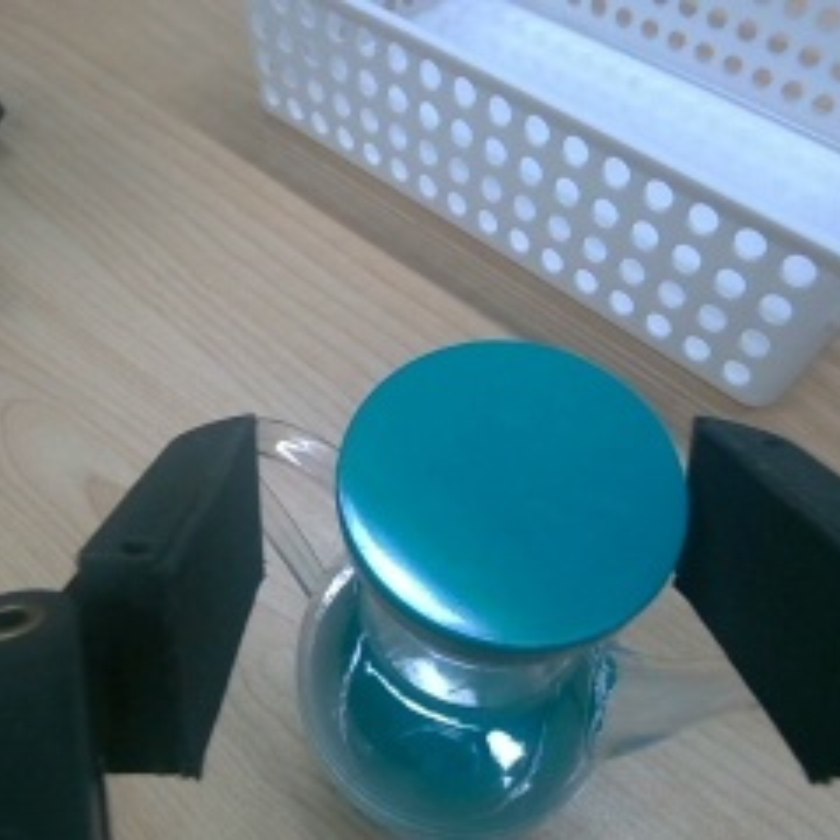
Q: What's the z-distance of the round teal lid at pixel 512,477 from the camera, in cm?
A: about 9.4 centimetres
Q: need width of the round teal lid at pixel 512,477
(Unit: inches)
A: about 1.5 inches
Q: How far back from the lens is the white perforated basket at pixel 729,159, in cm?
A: about 31.5 centimetres
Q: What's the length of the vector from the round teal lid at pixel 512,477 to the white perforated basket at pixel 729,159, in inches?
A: about 10.9 inches
